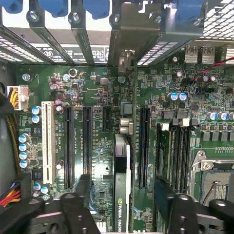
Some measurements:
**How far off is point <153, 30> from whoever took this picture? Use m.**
I'd estimate 0.099 metres.

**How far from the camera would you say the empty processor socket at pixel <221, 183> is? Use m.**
About 0.224 metres.

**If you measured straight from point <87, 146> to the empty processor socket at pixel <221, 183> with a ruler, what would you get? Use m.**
I get 0.162 metres.

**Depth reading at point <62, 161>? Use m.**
The depth is 0.208 metres.

